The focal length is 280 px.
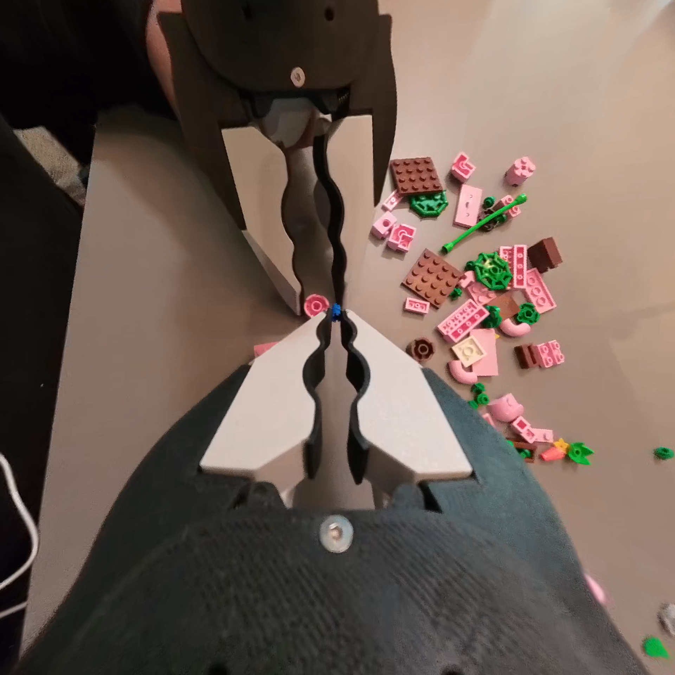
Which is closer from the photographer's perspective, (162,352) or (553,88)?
(162,352)

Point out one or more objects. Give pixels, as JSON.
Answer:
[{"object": "round brick", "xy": [316, 305]}, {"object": "blue pin", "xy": [335, 313]}]

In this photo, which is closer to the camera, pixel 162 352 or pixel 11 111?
pixel 162 352

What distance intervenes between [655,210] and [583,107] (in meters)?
0.10

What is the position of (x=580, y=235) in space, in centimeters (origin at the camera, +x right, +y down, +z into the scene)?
(18.7, -7.9, 21.8)

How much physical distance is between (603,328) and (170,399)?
0.30 m

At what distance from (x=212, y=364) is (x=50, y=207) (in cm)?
14.9

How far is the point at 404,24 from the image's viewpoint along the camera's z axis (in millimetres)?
236

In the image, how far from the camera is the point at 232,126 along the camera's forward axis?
11.8 centimetres

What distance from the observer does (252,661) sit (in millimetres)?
37

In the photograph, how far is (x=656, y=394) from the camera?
0.665 ft

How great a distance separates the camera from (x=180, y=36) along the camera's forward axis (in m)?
0.10

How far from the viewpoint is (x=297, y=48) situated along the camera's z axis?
108mm

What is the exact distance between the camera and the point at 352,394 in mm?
186

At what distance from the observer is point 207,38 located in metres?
0.10

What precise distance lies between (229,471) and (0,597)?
0.23 meters

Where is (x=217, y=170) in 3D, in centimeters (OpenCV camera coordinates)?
(-5.2, -7.2, 12.2)

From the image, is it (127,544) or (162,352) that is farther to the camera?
(162,352)
